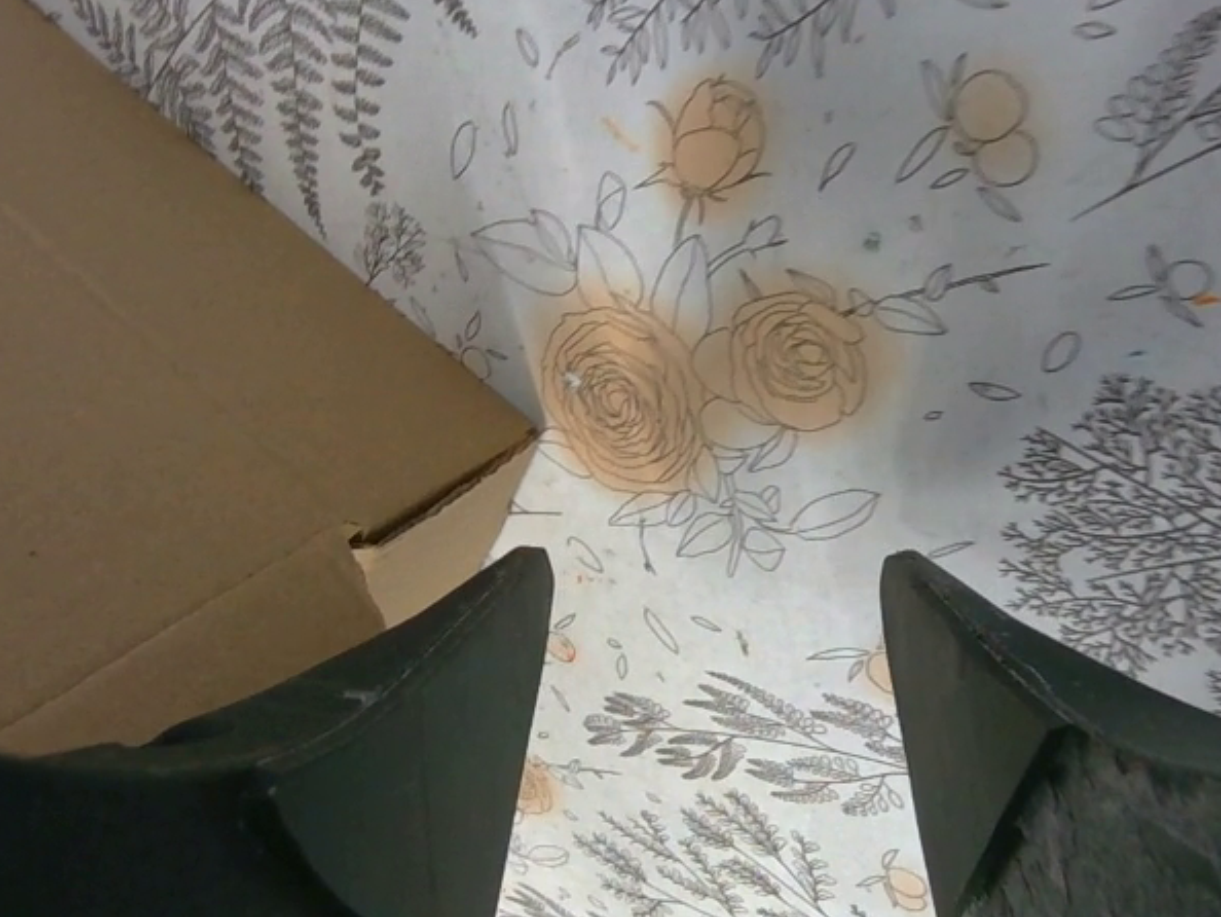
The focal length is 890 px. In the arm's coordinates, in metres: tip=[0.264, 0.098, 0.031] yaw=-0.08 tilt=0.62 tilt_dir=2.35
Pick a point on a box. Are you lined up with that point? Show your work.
Box: pixel (181, 465)
Spot straight below the gripper: (785, 490)
Error right in the picture ≈ -0.063 m
Error up in the picture ≈ 0.025 m
Picture right, in the arm's axes = (cos(yaw), sin(yaw)) = (cos(-0.08), sin(-0.08)) = (0.997, -0.080)
Picture up, in the arm's axes = (-sin(yaw), cos(yaw)) = (0.080, 0.997)
Move = error right × picture right + error up × picture up = -0.063 × (0.997, -0.080) + 0.025 × (0.080, 0.997) = (-0.061, 0.030) m
Goal = tip + move = (0.264, 0.098) + (-0.061, 0.030) = (0.203, 0.128) m
Distance to move = √((-0.061)² + 0.030²) = 0.068 m
Lined up (within 0.02 m)? 0.068 ≥ 0.02, so no
